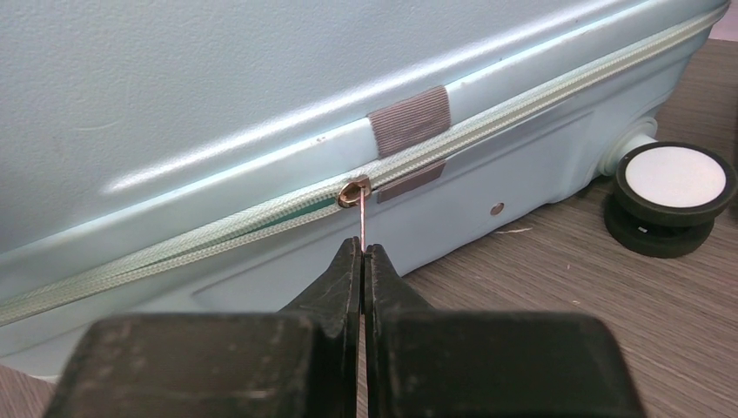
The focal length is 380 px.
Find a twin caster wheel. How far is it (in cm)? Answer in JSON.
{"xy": [674, 182], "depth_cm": 20.5}
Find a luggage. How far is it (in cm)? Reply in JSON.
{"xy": [198, 115], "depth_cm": 11.3}
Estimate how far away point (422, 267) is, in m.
0.258
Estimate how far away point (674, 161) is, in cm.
21.0
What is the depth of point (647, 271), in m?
0.227
